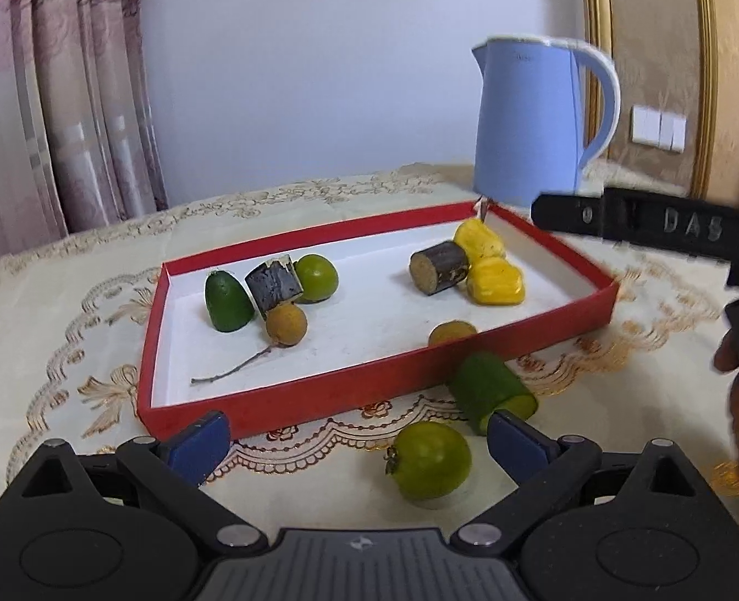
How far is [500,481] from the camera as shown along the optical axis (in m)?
0.17

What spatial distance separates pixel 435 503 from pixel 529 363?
118 millimetres

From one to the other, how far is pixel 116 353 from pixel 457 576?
303mm

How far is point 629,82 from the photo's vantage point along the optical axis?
77.6 centimetres

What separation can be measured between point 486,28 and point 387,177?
2.256ft

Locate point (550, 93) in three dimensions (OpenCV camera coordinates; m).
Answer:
(0.231, -0.265, 0.442)

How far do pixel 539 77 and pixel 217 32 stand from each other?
1.02m

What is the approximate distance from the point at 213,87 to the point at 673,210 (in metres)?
1.29

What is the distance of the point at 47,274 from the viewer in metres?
0.41

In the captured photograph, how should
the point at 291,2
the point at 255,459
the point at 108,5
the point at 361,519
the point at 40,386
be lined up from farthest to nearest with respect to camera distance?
the point at 291,2 > the point at 108,5 > the point at 40,386 > the point at 255,459 > the point at 361,519

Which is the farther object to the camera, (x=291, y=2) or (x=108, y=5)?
(x=291, y=2)

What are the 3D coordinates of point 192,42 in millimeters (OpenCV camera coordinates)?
(-540, -805, 1001)

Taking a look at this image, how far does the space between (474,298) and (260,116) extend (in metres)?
1.08

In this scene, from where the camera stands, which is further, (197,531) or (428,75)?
(428,75)

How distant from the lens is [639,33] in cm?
69.3

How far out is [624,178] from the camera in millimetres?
679

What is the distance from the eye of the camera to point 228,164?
1.20m

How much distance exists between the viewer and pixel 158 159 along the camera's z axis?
1169 millimetres

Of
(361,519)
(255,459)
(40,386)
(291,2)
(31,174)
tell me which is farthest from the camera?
(291,2)

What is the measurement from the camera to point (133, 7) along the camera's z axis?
872 mm

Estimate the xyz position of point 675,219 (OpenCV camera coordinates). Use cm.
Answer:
(10.1, -2.8, 10.7)

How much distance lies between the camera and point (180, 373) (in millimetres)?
248

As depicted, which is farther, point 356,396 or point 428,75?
point 428,75
